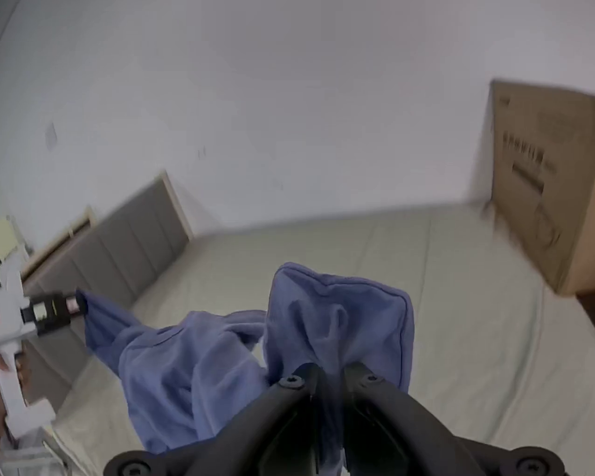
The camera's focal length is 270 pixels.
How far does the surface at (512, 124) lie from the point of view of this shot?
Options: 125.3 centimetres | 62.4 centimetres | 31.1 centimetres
62.4 centimetres

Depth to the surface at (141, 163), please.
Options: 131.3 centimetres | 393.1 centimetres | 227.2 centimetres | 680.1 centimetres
131.3 centimetres

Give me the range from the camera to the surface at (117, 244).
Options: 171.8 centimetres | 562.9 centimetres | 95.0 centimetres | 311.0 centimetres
95.0 centimetres

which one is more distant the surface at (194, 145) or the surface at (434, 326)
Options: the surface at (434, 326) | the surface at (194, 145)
the surface at (194, 145)

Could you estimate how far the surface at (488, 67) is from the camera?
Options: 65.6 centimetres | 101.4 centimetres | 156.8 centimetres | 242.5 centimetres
65.6 centimetres

